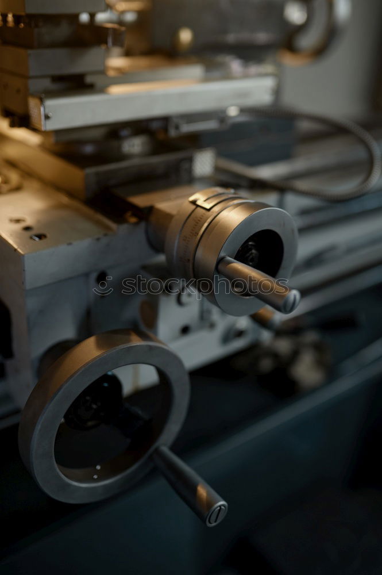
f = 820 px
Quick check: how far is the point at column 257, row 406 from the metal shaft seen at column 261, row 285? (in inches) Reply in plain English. The estimated distance from the metal shaft seen at column 261, row 285 to the point at column 257, row 406 is 12 inches.
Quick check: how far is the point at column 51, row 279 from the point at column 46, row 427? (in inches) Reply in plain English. The estimated distance from the point at column 46, row 427 to the point at column 51, row 279 is 5 inches.
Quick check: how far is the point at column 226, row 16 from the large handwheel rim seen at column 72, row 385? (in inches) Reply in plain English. The estimated distance from the large handwheel rim seen at column 72, row 385 to the point at column 226, row 16 is 19 inches.
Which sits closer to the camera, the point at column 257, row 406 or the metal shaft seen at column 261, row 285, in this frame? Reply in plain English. Between the metal shaft seen at column 261, row 285 and the point at column 257, row 406, the nearer to the camera turns out to be the metal shaft seen at column 261, row 285.
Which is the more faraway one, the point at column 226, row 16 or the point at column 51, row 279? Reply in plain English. From the camera's viewpoint, the farther of the point at column 226, row 16 and the point at column 51, row 279 is the point at column 226, row 16.
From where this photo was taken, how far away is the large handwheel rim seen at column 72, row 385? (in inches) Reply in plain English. Along the camera's viewing axis, the large handwheel rim seen at column 72, row 385 is 25 inches out.
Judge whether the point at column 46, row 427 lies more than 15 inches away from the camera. Yes
